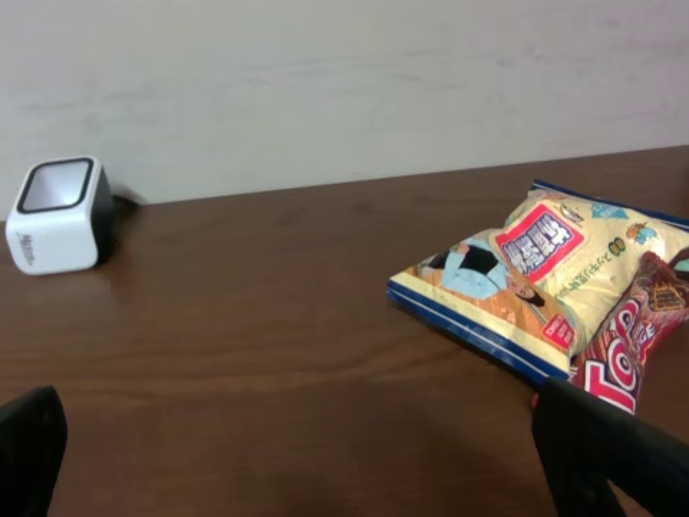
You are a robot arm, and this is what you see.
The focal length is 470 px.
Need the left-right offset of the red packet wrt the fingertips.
Right 0.207 m
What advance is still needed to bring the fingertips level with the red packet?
~0.165 m
